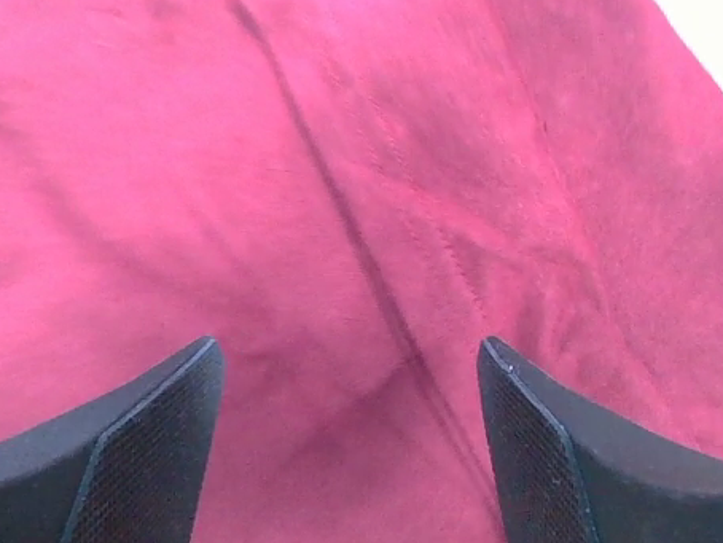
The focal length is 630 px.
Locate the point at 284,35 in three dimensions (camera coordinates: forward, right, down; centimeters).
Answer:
(17.1, -2.1, -6.5)

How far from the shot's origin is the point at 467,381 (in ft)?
0.643

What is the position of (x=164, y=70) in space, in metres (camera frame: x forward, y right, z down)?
(0.167, -0.053, -0.054)

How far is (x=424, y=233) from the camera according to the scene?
0.195 m

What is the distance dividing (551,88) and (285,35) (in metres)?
0.086

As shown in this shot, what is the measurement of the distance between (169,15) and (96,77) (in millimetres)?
28

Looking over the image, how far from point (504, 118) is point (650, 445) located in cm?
13.6

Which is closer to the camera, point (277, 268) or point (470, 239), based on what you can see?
point (277, 268)

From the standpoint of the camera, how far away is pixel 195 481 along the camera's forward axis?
0.415 ft

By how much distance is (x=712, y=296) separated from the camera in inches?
8.11

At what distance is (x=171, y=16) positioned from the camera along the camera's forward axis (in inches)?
6.89

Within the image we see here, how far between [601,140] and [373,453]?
12.3 cm

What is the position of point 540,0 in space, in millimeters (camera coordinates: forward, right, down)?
(185, 54, -81)

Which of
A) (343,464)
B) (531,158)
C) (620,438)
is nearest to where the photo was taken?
(620,438)

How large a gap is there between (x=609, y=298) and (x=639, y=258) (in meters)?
0.016

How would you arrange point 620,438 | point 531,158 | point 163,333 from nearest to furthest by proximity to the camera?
1. point 620,438
2. point 163,333
3. point 531,158

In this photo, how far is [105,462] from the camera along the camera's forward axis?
8.6cm

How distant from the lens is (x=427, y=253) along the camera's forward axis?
19.5cm

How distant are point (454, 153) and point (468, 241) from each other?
2.8 cm

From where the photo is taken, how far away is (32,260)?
16.1 cm

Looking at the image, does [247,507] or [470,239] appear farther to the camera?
[470,239]

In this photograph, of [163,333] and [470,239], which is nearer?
[163,333]

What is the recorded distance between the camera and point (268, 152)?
0.168 metres
